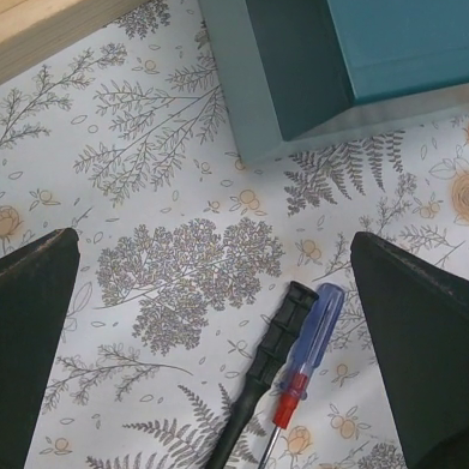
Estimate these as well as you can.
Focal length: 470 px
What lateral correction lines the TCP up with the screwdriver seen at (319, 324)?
right: 0.072 m
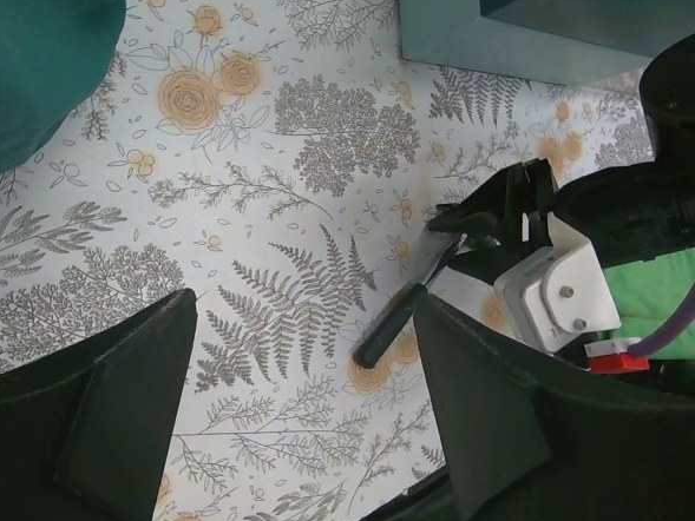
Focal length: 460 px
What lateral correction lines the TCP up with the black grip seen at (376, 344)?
right: 0.054 m
